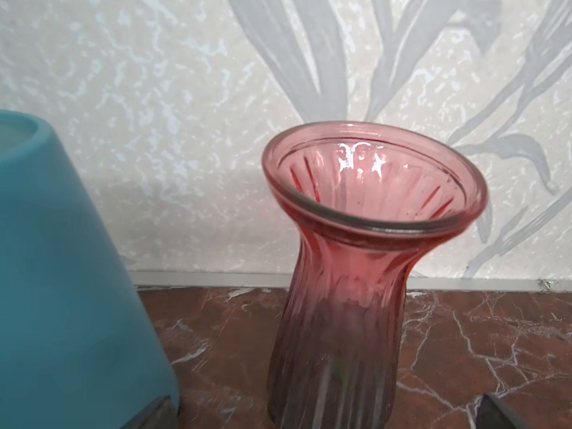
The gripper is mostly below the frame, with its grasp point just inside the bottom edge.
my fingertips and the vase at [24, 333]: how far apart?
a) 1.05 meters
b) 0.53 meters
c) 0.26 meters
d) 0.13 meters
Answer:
d
